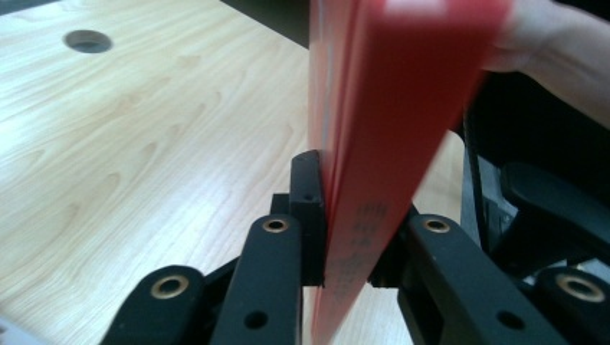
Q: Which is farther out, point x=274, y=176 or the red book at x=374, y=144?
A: point x=274, y=176
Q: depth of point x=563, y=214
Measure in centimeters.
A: 38.0
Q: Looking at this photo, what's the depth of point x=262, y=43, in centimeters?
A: 51.1
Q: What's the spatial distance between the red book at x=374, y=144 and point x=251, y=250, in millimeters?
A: 34
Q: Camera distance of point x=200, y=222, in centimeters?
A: 28.6
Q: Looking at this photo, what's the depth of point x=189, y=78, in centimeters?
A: 40.0
